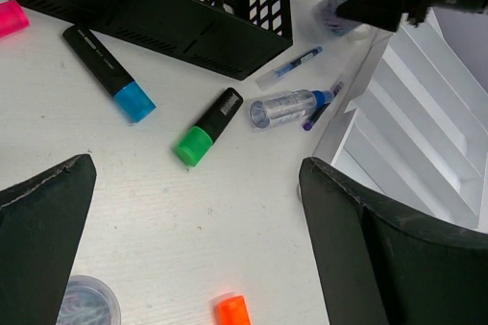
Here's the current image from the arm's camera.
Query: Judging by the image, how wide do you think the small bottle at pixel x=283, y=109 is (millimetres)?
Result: 30 mm
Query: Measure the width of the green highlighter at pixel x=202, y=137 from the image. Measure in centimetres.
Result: 2.5 cm
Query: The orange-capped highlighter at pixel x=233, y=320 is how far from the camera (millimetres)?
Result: 323 mm
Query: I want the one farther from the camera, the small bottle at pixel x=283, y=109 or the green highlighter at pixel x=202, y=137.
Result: The small bottle
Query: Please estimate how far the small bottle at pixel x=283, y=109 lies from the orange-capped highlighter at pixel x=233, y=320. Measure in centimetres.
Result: 22.0 cm
